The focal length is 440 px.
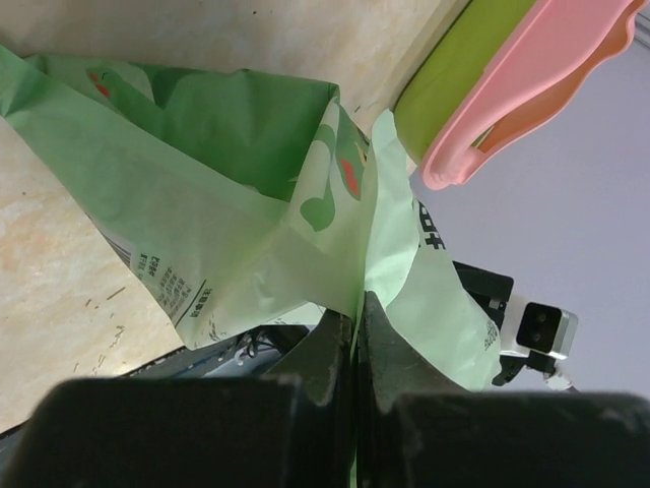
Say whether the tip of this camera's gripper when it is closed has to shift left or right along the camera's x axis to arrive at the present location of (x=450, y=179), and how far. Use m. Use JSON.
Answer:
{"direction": "right", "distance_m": 0.174}

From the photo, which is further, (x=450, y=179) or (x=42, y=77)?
(x=450, y=179)

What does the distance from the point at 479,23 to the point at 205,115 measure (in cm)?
39.4

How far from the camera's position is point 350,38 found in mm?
355

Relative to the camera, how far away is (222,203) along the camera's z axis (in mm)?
174

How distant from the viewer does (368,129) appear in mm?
526

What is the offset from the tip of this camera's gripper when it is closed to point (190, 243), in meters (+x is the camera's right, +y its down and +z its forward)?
(-0.064, -0.020, 0.029)

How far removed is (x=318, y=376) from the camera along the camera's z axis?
0.078 meters

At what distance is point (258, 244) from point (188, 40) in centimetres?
13.5

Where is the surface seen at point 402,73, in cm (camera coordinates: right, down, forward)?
(8.8, -19.1, 48.8)

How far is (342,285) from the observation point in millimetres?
139

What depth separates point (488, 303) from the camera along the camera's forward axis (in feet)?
1.280

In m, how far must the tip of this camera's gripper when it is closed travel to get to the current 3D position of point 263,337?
0.670

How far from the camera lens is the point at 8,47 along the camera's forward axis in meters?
0.176

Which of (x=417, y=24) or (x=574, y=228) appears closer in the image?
(x=417, y=24)

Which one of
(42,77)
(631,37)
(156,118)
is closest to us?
(42,77)

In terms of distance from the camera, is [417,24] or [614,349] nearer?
[417,24]

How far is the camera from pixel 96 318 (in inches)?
14.23

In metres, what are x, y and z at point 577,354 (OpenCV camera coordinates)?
(0.527, 0.230, 0.875)

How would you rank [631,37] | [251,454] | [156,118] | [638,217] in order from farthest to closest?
[638,217] > [631,37] > [156,118] > [251,454]

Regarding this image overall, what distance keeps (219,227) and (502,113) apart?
0.400 meters

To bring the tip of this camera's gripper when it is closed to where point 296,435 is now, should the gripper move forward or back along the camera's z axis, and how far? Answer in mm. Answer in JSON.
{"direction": "back", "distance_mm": 113}

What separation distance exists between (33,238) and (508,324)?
37.3cm

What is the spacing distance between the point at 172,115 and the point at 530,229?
0.834 meters

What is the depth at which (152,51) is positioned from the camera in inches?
8.84

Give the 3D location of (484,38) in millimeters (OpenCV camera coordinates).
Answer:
(174, -224, 464)

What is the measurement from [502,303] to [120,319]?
0.337m
